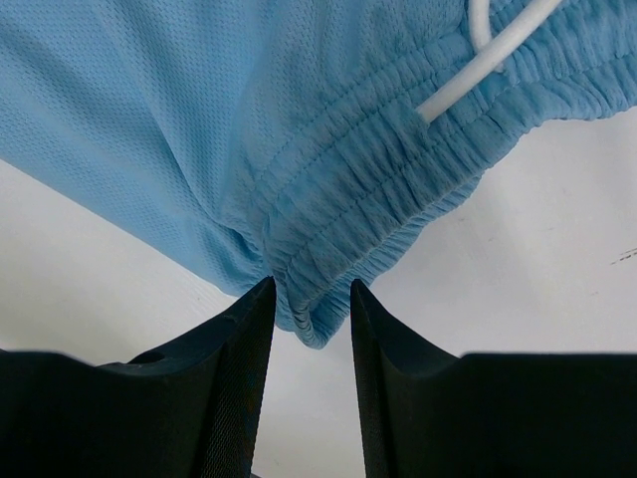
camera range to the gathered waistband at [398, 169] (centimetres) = 13.3
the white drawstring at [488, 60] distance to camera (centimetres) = 12.1
